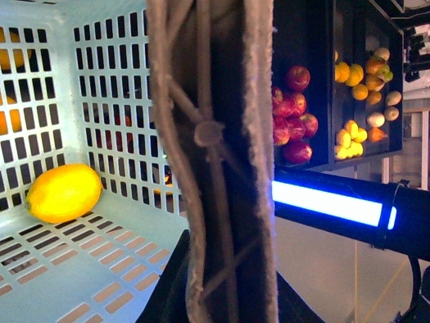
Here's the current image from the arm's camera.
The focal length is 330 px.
Set the gripper width for the small bright yellow oval lemon at 65,193: how wide is it? Answer in a sentence.
A gripper closing on the small bright yellow oval lemon at 65,193 needs an opening of about 76 mm.
Which has the larger depth value, the basket at 43,295 or the small bright yellow oval lemon at 65,193? Answer in a sentence.
Of the basket at 43,295 and the small bright yellow oval lemon at 65,193, the one with the larger depth is the small bright yellow oval lemon.
